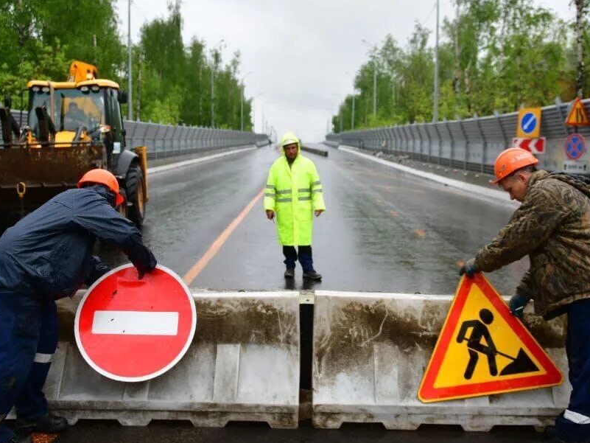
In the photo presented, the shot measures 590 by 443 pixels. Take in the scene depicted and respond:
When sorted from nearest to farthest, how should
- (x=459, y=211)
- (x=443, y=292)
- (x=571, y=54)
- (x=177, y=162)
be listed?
1. (x=443, y=292)
2. (x=459, y=211)
3. (x=177, y=162)
4. (x=571, y=54)

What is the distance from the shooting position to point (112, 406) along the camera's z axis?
4.41 metres

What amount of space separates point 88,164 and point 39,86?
3.92 metres

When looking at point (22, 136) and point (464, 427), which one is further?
point (22, 136)

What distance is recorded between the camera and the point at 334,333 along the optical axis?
4622 mm

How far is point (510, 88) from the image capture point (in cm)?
3840

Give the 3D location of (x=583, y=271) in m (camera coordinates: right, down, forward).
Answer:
(1.67, 0.29, 3.96)

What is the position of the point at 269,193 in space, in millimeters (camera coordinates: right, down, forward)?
(-307, -333, 8114)

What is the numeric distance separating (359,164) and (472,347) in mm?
41310

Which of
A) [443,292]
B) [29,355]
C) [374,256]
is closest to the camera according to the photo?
[29,355]

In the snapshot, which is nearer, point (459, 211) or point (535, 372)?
point (535, 372)

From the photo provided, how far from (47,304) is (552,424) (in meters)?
3.33

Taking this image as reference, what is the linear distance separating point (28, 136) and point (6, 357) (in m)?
7.84

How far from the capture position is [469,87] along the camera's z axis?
176 ft

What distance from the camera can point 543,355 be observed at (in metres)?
4.46

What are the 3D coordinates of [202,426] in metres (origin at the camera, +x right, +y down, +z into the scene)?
(-0.59, 1.32, 4.42)

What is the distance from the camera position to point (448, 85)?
63489mm

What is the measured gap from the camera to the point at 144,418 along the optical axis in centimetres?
442

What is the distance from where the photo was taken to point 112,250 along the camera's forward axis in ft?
33.7

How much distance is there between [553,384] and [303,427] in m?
1.66

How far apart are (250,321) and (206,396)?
1.85 feet

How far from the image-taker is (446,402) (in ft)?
14.6

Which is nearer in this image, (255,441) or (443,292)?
(255,441)
